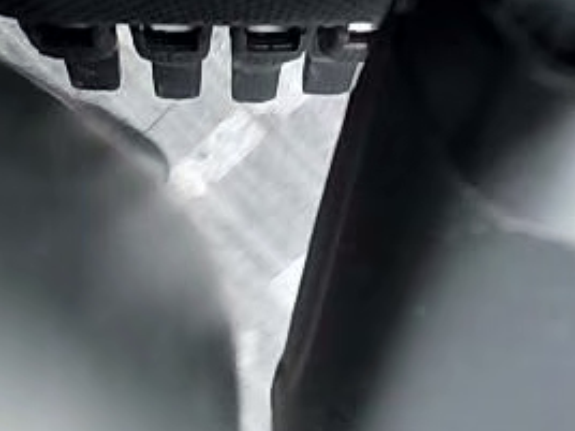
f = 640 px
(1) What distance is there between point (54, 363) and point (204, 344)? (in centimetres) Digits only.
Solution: 2.6
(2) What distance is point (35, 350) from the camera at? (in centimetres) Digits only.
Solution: 6.8
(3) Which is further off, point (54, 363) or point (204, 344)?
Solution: point (204, 344)
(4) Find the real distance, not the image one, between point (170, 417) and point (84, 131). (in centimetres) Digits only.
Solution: 4.4
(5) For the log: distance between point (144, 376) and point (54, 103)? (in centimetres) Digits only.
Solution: 4.4
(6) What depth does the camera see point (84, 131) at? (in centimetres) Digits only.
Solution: 9.5
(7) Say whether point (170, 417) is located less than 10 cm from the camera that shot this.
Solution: yep
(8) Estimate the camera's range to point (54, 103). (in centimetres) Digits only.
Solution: 9.4
